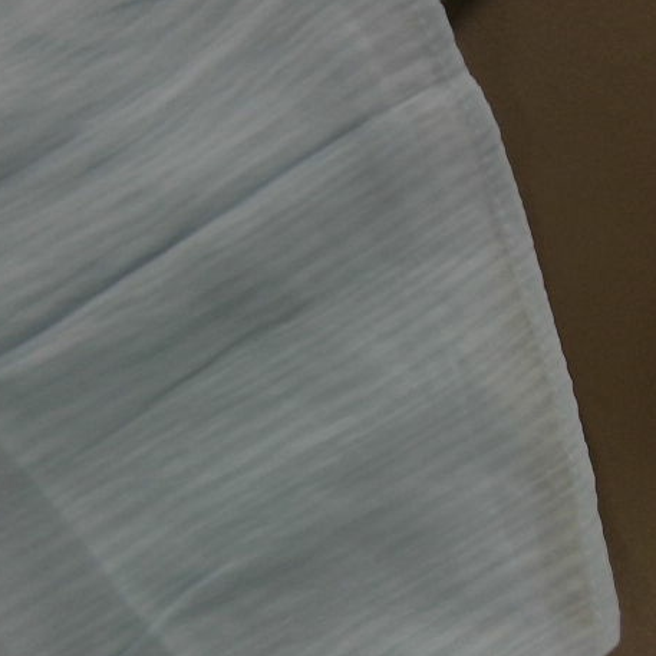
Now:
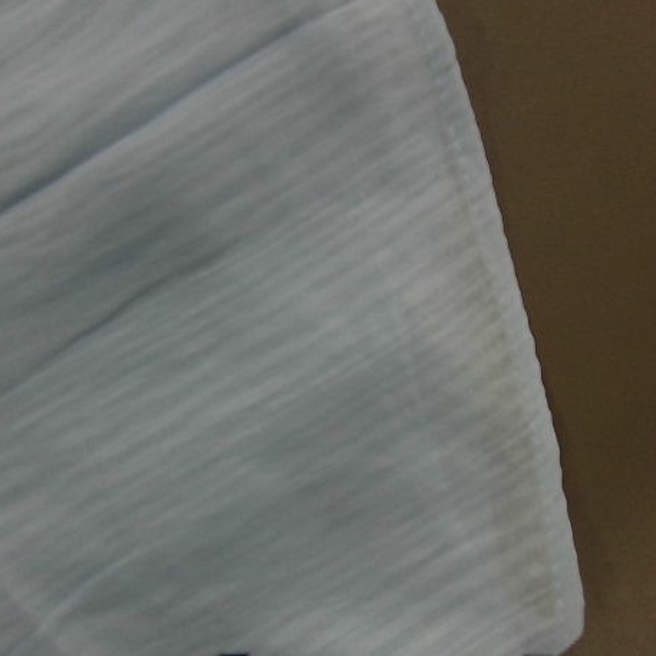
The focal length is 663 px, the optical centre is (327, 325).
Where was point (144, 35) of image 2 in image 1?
[235, 127]
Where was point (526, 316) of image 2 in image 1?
[564, 361]
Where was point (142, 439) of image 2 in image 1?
[236, 470]
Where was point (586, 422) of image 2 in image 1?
[619, 454]
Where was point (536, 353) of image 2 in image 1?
[573, 393]
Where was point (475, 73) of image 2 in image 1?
[518, 150]
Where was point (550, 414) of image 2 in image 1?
[586, 446]
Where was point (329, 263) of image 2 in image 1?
[392, 317]
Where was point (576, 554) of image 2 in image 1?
[611, 571]
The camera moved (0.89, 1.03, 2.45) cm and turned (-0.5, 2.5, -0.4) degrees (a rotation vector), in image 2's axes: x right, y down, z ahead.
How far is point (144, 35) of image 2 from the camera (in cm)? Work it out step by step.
Same point in image 1: (235, 127)
Lens distortion: small
Corrected for the turn = (235, 127) rotated by (0.5, -2.5, 0.4) degrees = (206, 119)
Parallax in y = 119 - 35 = 84 px
Pixels from centre = 119 - 325 = -206 px
Depth = (focal length · move down - pixels from centre · move ahead) / parallax = (663 · 1.03 - (-206) · 2.45) / 84 = (682.89 - (-504.7)) / 84 = 1187.59 / 84 = 14.1 cm
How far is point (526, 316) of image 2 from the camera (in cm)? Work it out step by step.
Same point in image 1: (564, 361)
Lens distortion: small
Corrected for the turn = (564, 361) rotated by (0.5, -2.5, 0.4) degrees = (532, 356)
Parallax in y = 356 - 316 = 40 px
Pixels from centre = 356 - 325 = 31 px
Depth = (focal length · move down - pixels from centre · move ahead) / parallax = (663 · 1.03 - 31 · 2.45) / 40 = (682.89 - 75.95) / 40 = 606.94 / 40 = 15.2 cm
